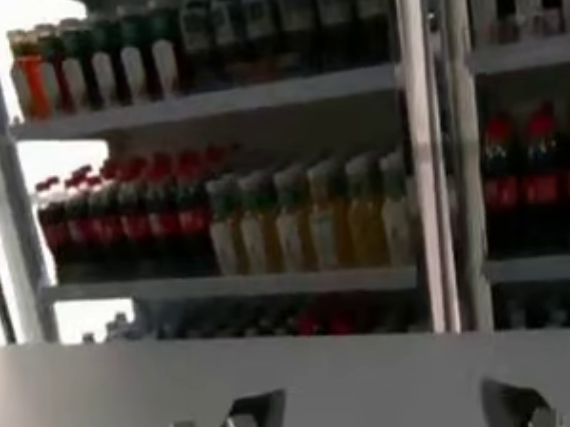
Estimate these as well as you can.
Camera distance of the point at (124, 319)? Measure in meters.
1.658 meters.
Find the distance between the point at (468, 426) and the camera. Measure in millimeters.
435 millimeters.
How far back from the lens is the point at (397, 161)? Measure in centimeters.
115.2 centimeters.
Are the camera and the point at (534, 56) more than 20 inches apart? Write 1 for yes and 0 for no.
1
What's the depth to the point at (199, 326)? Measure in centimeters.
149.1 centimeters.
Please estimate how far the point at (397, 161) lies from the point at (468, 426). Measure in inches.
30.0 inches.
